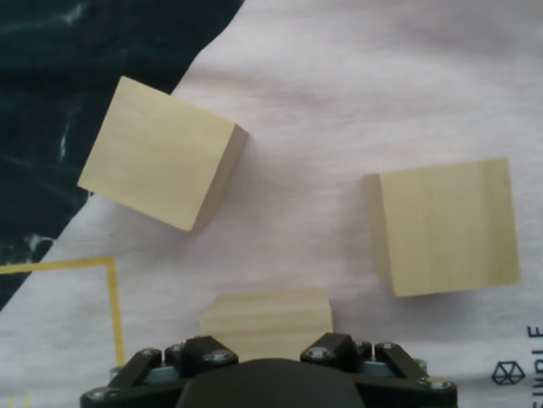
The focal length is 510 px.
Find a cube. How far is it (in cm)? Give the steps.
Position in the image: (268, 323)
Edges: (201, 331), (331, 322)
Span in pixels = sqrt((331 - 201)^2 + (331 - 322)^2) = 130 px
Real span ≈ 5.5 cm
Depth = focal length * real span / span in pixels = 510 * 5.5 / 130 = 21.6 cm
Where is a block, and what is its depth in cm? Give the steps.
Position in the image: (167, 147)
Edges: (141, 211), (186, 102)
Span in pixels = sqrt((186 - 141)^2 + (211 - 102)^2) = 118 px
Real span ≈ 5.7 cm
Depth = focal length * real span / span in pixels = 510 * 5.7 / 118 = 24.6 cm
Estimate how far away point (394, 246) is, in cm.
24.4
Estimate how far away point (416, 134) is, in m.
0.296
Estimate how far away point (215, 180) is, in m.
0.255
